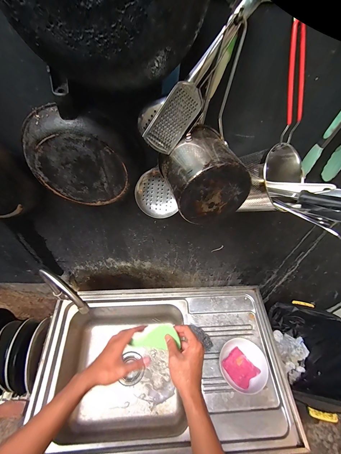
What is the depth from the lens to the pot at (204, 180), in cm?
35.6
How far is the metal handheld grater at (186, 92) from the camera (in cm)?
31.0
